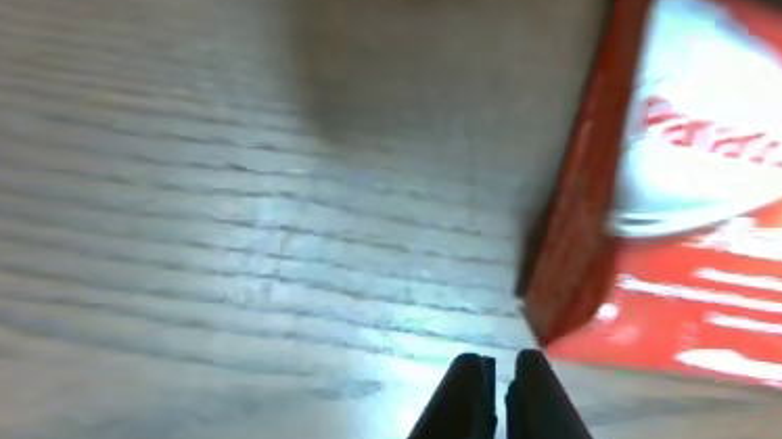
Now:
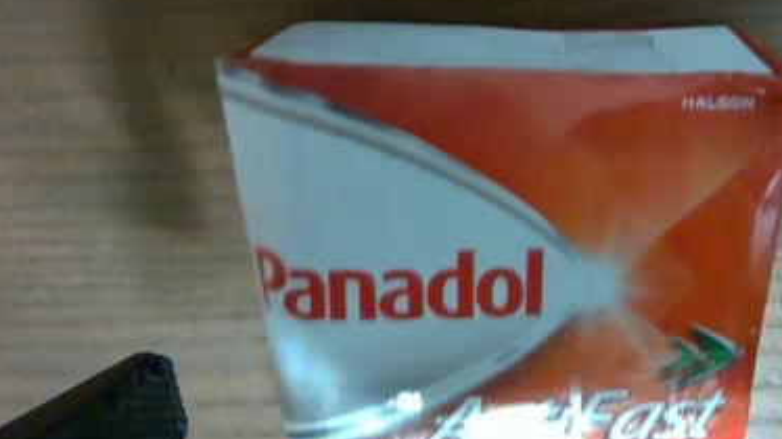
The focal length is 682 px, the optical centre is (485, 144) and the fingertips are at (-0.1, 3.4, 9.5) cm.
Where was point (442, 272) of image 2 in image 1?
[752, 134]
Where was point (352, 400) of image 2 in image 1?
[674, 203]
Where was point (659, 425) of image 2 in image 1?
out of view
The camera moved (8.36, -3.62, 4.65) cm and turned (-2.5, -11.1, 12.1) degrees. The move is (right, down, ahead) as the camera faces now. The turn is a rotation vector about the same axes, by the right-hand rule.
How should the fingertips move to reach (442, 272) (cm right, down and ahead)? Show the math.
Same point in image 1: (752, 134)
Lens distortion: small
Corrected for the turn = (752, 134) rotated by (2.5, 11.1, -12.1) degrees = (907, 25)
Disparity in x = 907 − 442 = 465 px
Pixels from centre = 907 − 485 = 422 px
Depth = (focal length × move right − pixels from centre × move ahead) ÷ disparity = (682 × 8.36 − 422 × 4.65) ÷ 465 = (5701.52 − 1962.3) ÷ 465 = 3739.22 ÷ 465 = 8.0 cm
Right of the camera = (x − centre x) × depth ÷ focal length = (442 − 485) × 8.0 ÷ 682 = -0.5 cm
Down from the camera = (y − centre y) × depth ÷ focal length = (272 − 144) × 8.0 ÷ 682 = 1.5 cm
From the fingertips = (right, down, depth) − fingertips = (-0.5, 1.5, 8.0) − (-0.1, 3.4, 9.5) = (-0.4, -1.9, -1.5) cm
Between the fingers? no
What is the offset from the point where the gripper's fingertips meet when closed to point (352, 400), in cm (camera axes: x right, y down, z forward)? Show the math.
Same point in image 1: (674, 203)
Lens distortion: small
Corrected for the turn = (674, 203) rotated by (2.5, 11.1, -12.1) degrees = (831, 118)
Disparity in x = 831 − 352 = 479 px
Pixels from centre = 831 − 485 = 346 px
Depth = (focal length × move right − pixels from centre × move ahead) ÷ disparity = (682 × 8.36 − 346 × 4.65) ÷ 479 = (5701.52 − 1608.9) ÷ 479 = 4092.62 ÷ 479 = 8.5 cm
Right of the camera = (x − centre x) × depth ÷ focal length = (352 − 485) × 8.5 ÷ 682 = -1.7 cm
Down from the camera = (y − centre y) × depth ÷ focal length = (400 − 144) × 8.5 ÷ 682 = 3.2 cm
From the fingertips = (right, down, depth) − fingertips = (-1.7, 3.2, 8.5) − (-0.1, 3.4, 9.5) = (-1.6, -0.2, -1.0) cm
Between the fingers? yes
